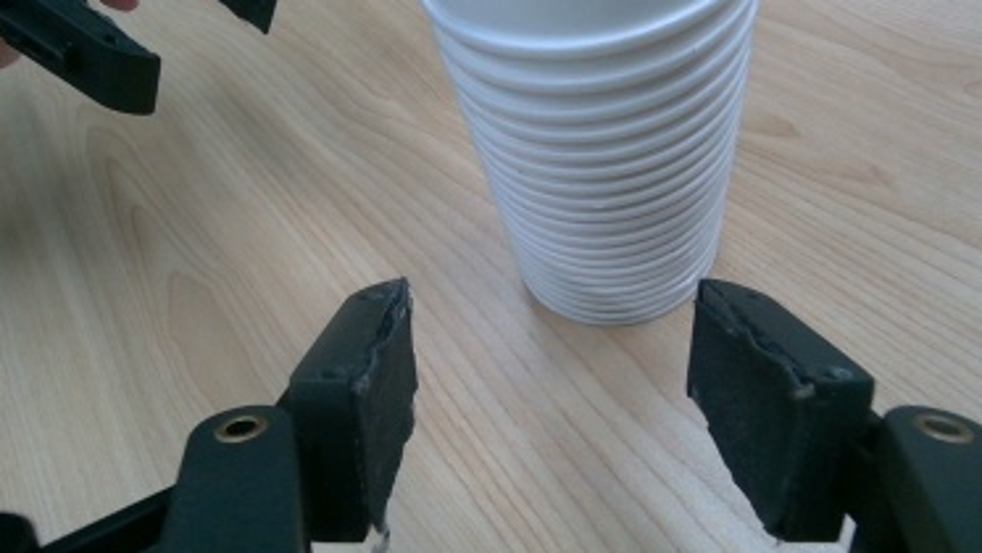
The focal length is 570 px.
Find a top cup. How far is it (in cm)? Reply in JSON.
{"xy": [533, 17], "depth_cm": 10.3}
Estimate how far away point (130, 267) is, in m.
0.263
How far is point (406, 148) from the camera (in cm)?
26.2
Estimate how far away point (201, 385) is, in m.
0.220
